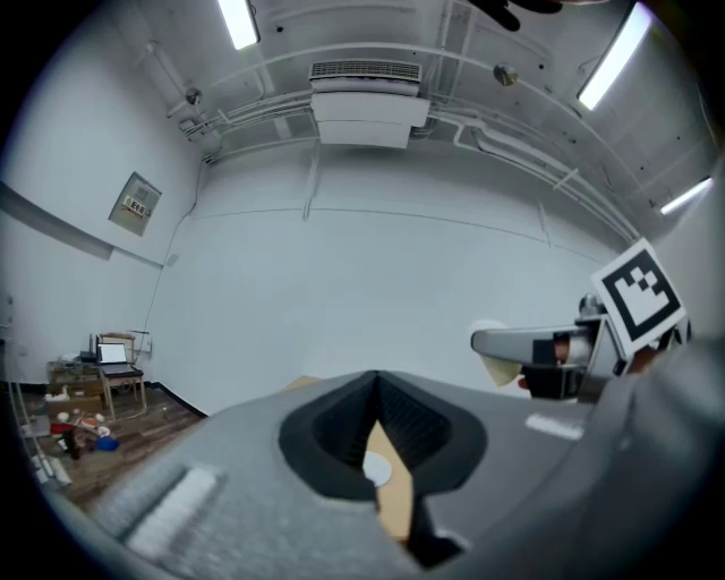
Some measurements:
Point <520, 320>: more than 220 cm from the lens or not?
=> no
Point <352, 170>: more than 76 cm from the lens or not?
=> yes
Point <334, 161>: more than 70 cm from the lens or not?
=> yes
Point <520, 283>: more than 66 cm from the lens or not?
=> yes
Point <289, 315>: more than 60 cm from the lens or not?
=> yes
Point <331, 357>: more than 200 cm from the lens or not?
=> no
